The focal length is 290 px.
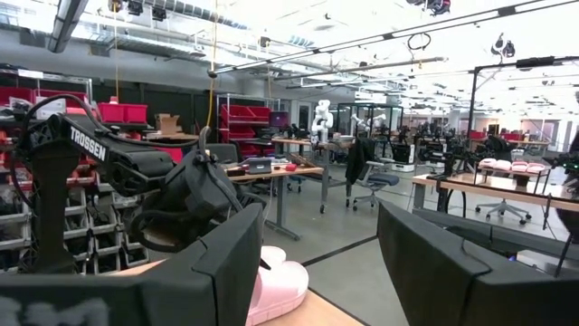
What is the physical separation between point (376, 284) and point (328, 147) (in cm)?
209.7

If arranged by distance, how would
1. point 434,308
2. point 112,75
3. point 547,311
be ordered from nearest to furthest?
point 547,311, point 434,308, point 112,75

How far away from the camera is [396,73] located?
557.9 cm

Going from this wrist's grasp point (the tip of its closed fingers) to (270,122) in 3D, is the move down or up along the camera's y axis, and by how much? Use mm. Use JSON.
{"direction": "up", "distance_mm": 825}

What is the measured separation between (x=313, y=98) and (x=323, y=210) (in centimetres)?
272.4

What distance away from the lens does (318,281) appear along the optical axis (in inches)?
95.64

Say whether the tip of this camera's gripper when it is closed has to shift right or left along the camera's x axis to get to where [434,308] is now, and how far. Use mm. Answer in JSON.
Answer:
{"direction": "right", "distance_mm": 25}

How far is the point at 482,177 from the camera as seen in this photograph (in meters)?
2.446

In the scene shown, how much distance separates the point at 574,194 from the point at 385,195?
2.585 meters

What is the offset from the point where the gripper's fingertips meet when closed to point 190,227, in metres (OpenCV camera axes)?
(-0.138, 0.062, 0.261)

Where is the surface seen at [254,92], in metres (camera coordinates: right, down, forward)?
(-0.726, -1.448, 5.913)

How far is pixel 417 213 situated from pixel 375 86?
3810mm

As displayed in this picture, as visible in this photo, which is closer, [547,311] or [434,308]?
[547,311]

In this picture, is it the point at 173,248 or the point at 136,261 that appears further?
the point at 136,261

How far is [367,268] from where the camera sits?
265.2 cm

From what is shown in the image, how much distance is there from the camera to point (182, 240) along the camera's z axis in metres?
0.371

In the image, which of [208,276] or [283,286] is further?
[283,286]

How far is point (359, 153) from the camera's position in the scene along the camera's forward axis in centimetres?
423.5

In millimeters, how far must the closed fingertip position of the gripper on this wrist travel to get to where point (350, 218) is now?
3958

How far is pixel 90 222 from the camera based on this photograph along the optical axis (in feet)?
6.718

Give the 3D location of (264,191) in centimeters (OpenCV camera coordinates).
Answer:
(-36.2, 37.6, 408.3)

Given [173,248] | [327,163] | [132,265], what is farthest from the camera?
[327,163]

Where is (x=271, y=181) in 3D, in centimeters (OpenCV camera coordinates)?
(-22.2, 20.2, 347.7)

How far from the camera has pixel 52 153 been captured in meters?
0.483

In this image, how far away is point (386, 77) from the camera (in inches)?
221.50

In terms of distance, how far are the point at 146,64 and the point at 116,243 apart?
13.112 ft

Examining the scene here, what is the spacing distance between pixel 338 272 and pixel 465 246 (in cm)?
270.9
